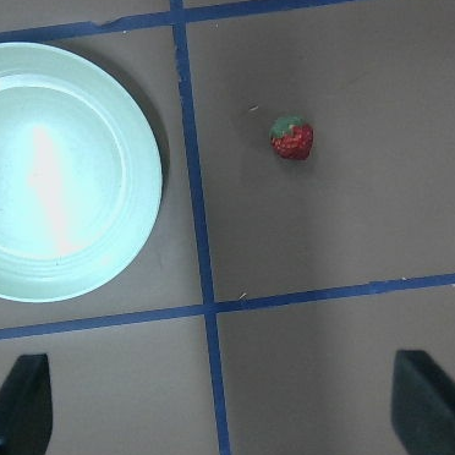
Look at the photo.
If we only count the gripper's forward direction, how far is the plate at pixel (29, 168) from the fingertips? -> 292mm
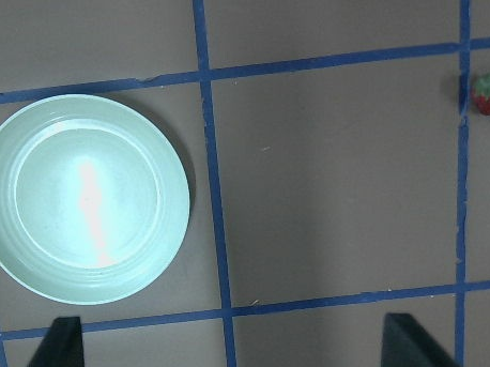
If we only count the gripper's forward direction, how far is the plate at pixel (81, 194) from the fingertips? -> 318mm
